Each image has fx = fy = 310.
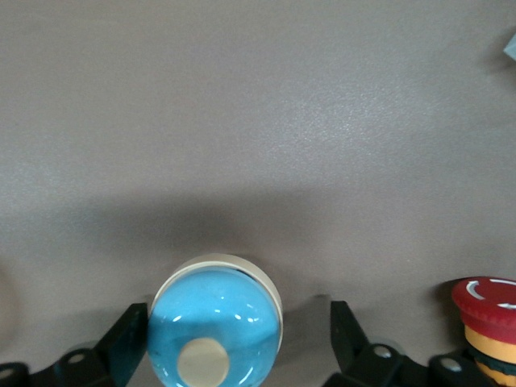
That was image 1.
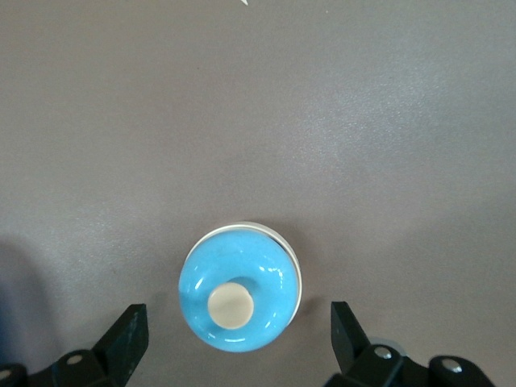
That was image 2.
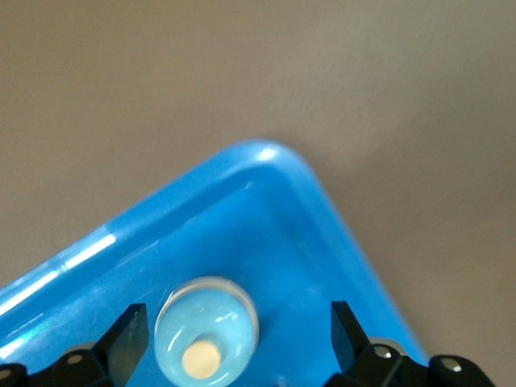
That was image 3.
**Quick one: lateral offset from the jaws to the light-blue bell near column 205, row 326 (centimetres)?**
left by 1.8 centimetres

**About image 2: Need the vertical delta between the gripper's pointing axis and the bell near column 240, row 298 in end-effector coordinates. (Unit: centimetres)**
up by 1.8 centimetres

